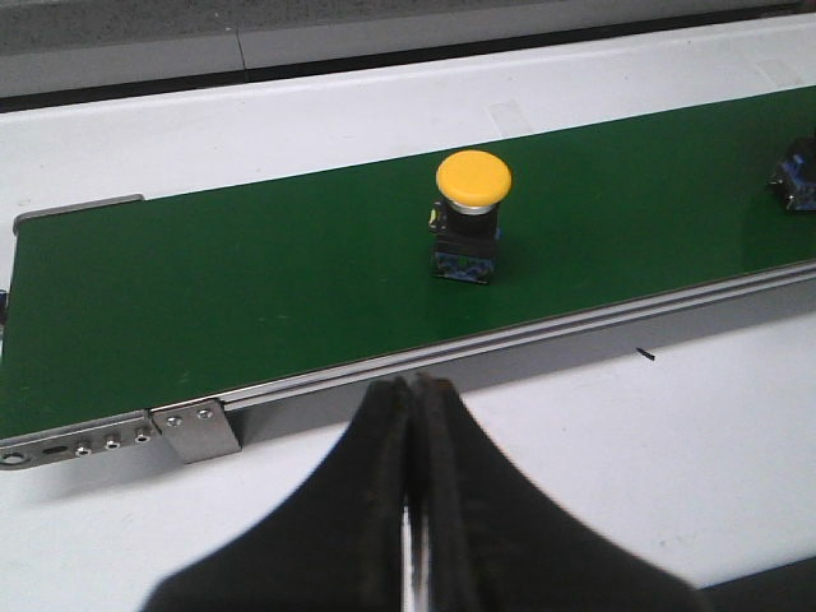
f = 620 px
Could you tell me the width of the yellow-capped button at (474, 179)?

1.5 in wide.

